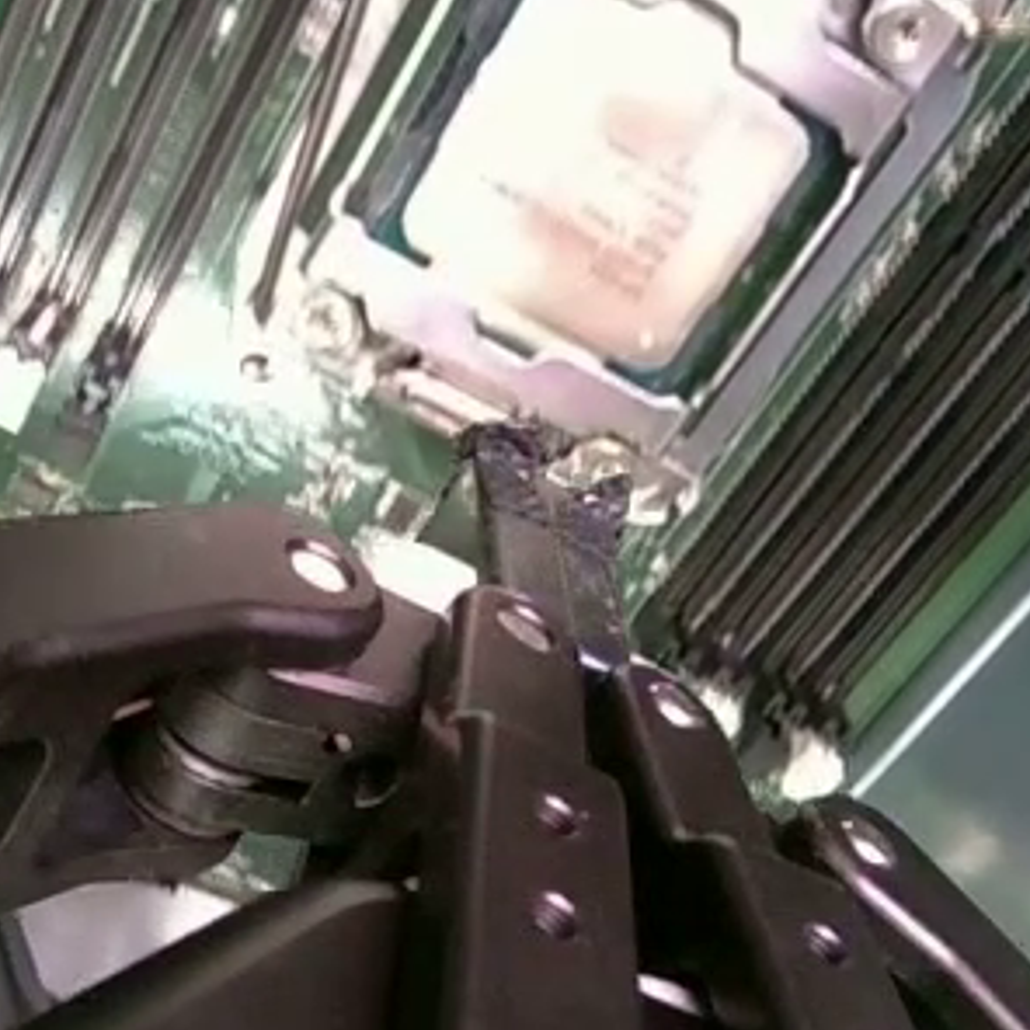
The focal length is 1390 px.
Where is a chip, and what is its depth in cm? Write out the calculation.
Position in the image: (603, 179)
Edge pixels: (511, 333), (709, 13)
Span in the image = sqrt((709 - 511)**2 + (333 - 13)**2) = 376 px
Physical span ~ 4.7 cm
Depth = focal length * physical span / span in the image = 1390 * 4.7 / 376 = 17.4 cm
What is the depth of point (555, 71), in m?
0.173
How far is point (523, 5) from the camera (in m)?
0.169
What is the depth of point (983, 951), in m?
0.110
